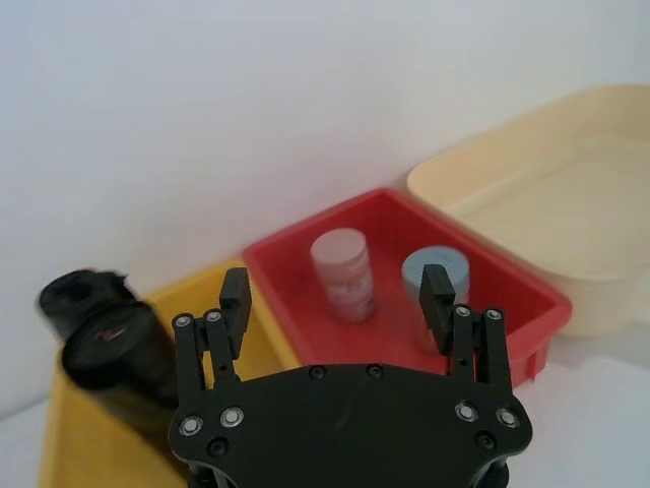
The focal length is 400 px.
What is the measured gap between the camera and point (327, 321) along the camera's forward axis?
414 mm

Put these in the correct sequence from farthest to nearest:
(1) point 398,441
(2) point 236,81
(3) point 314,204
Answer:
(3) point 314,204, (2) point 236,81, (1) point 398,441

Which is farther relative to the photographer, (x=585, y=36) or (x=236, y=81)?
(x=585, y=36)

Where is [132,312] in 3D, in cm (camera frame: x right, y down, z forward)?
(-10.4, 3.6, 21.6)

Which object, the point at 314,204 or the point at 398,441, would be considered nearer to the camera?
the point at 398,441

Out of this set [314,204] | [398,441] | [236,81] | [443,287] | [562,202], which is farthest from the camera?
[562,202]

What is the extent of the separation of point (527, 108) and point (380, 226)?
0.274 m

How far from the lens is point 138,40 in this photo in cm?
29.9

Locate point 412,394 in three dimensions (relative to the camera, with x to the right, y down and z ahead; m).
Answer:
(0.024, 0.040, 0.108)

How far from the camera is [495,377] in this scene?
127 mm

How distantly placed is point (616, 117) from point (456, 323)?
1.854ft

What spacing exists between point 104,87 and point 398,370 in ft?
1.002

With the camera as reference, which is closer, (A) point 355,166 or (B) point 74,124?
(B) point 74,124

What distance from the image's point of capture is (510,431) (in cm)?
9.8

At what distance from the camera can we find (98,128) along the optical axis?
1.007 ft

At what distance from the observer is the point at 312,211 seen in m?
0.437

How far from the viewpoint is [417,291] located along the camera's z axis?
0.309 m

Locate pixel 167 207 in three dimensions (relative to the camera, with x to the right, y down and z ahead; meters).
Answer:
(-0.140, -0.033, 0.356)

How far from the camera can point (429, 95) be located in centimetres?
45.5

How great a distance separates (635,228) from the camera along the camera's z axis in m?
0.441

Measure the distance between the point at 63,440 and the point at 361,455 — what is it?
29.9 centimetres

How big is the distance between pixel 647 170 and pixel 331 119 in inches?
16.59

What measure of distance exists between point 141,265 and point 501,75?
0.472 m
